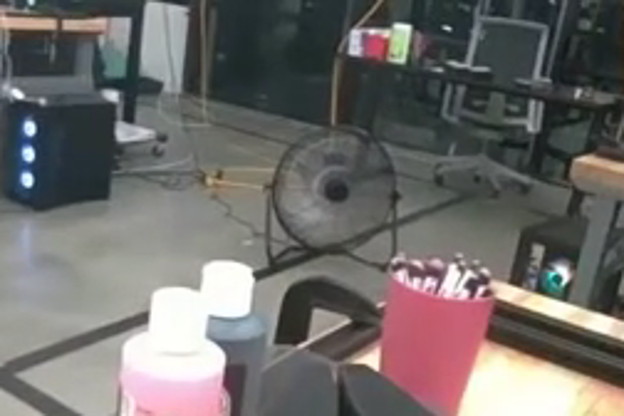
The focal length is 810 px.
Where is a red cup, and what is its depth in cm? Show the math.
Location: (432, 328)
Endpoints: (382, 342), (474, 361)
Apparent size = √((474 − 382)² + (361 − 342)²) = 94 px
Actual size ≈ 6.5 cm
Distance from the camera = focal length × actual size / apparent size = 810 × 6.5 / 94 = 56.0 cm
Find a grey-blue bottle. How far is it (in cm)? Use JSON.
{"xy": [238, 333], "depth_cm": 41.0}
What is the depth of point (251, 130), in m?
5.50
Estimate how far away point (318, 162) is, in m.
3.49
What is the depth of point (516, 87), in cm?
381.9
